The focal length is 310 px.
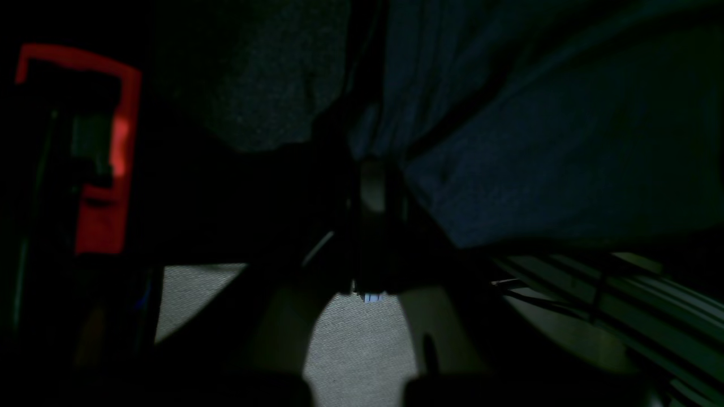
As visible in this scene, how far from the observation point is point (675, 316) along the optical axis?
21.1cm

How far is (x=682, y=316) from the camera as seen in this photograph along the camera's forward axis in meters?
0.21

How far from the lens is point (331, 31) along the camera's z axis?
119mm

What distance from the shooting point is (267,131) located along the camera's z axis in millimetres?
121

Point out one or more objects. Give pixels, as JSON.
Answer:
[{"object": "red clamp", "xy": [124, 143]}]

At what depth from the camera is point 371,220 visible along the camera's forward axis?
9.2cm
